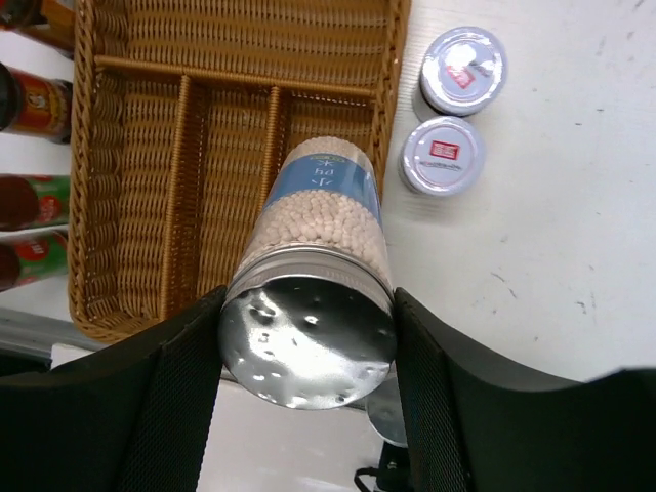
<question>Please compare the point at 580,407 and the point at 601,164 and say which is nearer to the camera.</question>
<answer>point at 580,407</answer>
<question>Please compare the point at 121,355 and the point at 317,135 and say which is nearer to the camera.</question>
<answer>point at 121,355</answer>
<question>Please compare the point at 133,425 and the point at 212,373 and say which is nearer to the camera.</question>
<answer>point at 133,425</answer>
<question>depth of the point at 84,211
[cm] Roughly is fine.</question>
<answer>39</answer>
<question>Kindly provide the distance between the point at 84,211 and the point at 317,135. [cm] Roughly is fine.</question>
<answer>24</answer>
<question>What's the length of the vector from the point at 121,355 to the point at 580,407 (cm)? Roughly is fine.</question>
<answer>8</answer>
